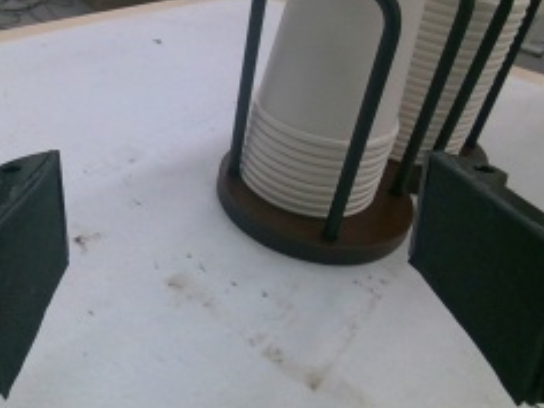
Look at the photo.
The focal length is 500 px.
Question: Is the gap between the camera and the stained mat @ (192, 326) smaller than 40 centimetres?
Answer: yes

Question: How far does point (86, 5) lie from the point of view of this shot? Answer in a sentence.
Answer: That's 248 centimetres.

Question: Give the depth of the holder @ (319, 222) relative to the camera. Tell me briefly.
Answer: Maybe 25 centimetres.

